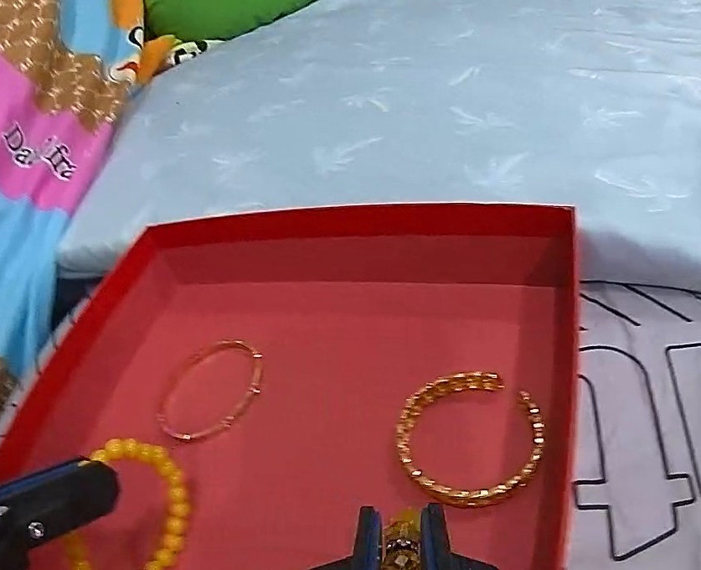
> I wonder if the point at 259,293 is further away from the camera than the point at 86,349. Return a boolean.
True
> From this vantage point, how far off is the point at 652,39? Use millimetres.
Approx. 415 mm.
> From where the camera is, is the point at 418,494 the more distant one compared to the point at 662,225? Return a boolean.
False
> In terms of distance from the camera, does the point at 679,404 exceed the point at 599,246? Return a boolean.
False
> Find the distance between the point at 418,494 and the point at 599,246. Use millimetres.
Approx. 137 mm.
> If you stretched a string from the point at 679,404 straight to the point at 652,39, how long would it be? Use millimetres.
Approx. 419 mm.
